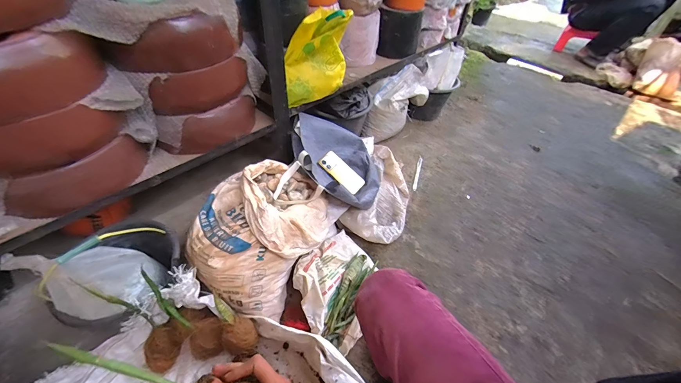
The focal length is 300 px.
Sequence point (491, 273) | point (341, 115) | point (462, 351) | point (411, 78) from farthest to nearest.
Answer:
point (411, 78), point (341, 115), point (491, 273), point (462, 351)

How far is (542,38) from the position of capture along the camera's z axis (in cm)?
209.9

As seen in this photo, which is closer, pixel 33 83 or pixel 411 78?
pixel 33 83

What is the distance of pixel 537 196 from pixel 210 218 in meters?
1.204

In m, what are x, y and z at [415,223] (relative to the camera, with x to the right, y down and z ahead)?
(0.275, 0.118, 1.090)

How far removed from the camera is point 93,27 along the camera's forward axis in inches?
23.09

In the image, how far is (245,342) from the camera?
0.725 meters

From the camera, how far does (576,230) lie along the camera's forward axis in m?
1.074

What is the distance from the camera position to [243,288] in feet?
2.537

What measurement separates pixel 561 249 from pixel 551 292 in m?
0.190

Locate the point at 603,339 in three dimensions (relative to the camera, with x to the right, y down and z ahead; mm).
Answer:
(739, 416, 829)

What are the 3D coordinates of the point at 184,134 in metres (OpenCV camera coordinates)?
(-0.428, -0.156, 0.810)

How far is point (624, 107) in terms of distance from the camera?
1595 millimetres

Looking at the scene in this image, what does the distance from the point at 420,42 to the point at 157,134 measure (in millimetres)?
1158

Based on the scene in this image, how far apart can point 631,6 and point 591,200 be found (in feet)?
4.193

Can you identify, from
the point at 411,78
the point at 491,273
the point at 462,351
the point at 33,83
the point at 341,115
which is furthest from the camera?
the point at 411,78

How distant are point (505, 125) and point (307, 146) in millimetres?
1080

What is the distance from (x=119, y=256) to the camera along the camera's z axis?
29.21 inches

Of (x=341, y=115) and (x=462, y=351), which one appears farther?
(x=341, y=115)

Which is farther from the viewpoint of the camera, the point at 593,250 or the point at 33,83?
the point at 593,250

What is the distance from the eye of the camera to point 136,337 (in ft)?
2.484

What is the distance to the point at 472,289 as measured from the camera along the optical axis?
0.922 m

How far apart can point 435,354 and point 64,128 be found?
2.547 ft
